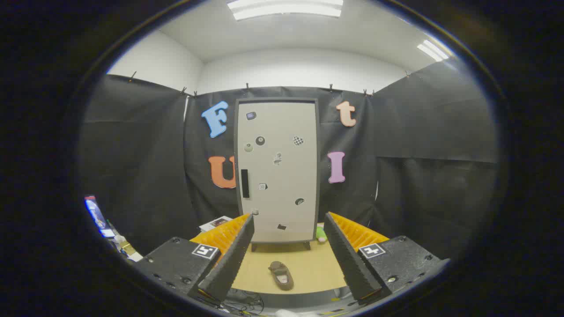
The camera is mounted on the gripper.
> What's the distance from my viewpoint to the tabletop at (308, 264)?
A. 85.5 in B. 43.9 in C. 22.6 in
C
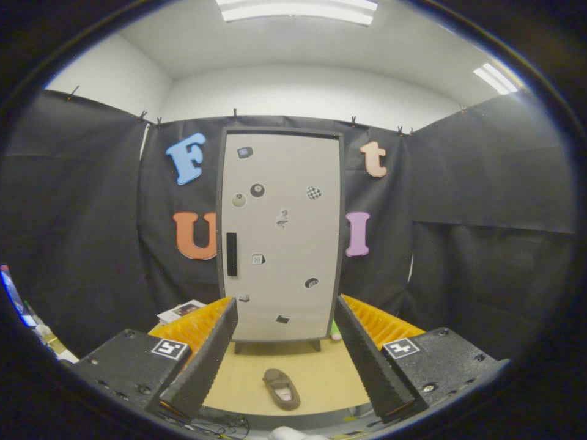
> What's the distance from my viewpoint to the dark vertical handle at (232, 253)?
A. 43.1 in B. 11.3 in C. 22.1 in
C
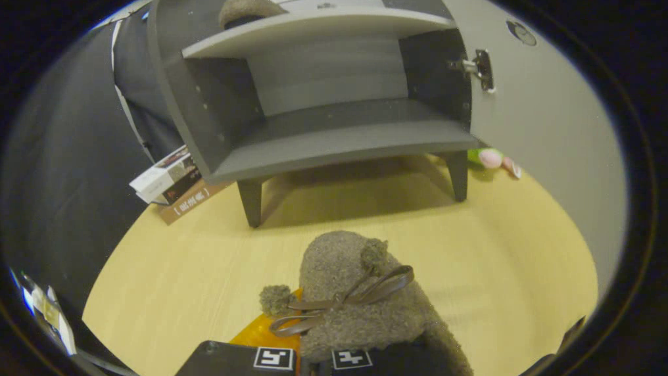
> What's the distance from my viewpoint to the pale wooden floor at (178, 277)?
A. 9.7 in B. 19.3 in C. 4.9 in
A
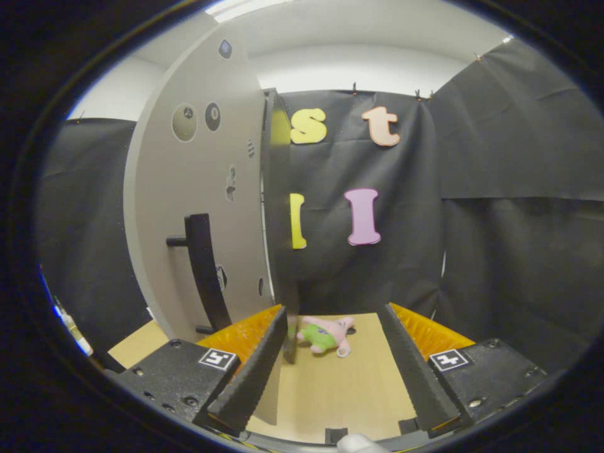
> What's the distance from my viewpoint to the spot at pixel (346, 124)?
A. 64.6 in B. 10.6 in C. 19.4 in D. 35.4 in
D
